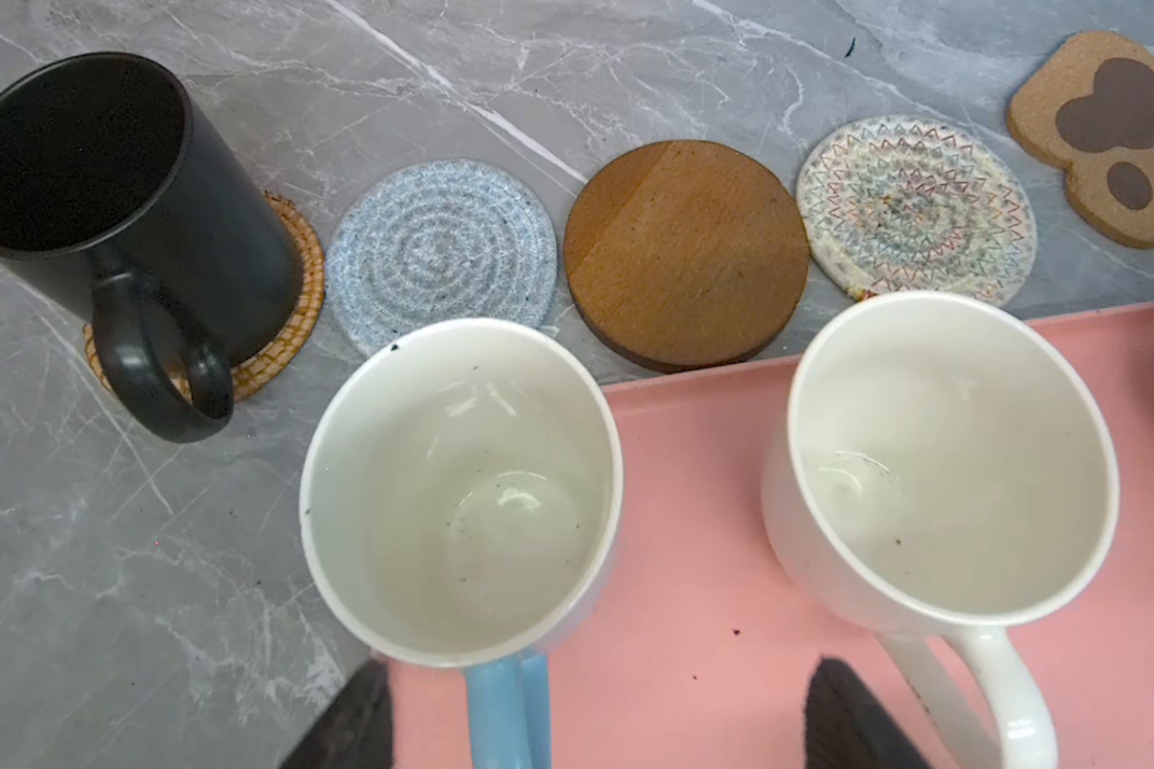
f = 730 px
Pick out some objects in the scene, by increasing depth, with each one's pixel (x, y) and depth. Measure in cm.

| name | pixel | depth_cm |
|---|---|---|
| brown woven coaster | [259, 369] | 31.2 |
| round wooden coaster | [682, 254] | 32.1 |
| speckled round coaster | [439, 240] | 33.5 |
| speckled round coaster | [888, 204] | 33.5 |

